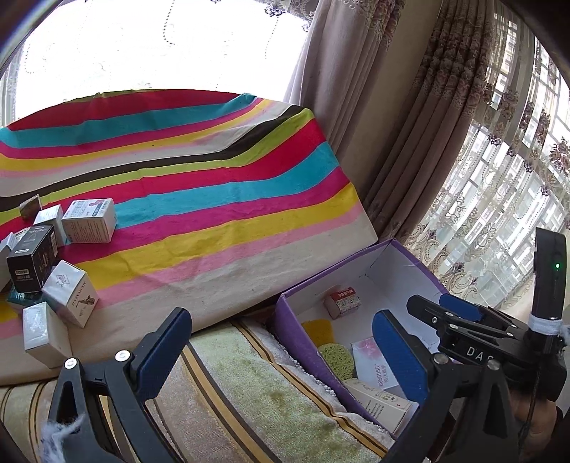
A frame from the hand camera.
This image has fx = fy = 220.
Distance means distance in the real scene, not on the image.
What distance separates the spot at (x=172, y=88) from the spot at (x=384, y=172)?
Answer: Looks like 945 millimeters.
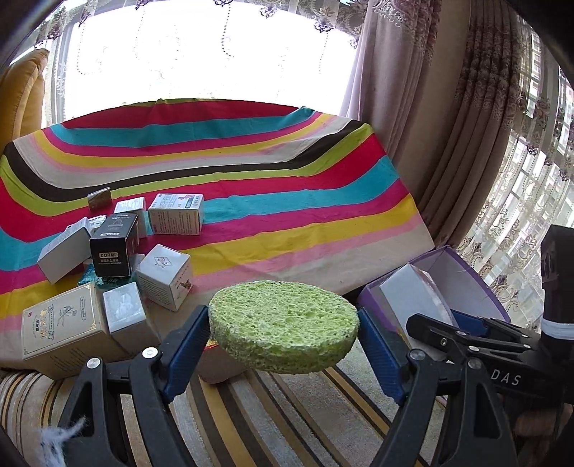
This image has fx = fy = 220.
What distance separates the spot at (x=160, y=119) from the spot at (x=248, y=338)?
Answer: Looks like 645 millimeters.
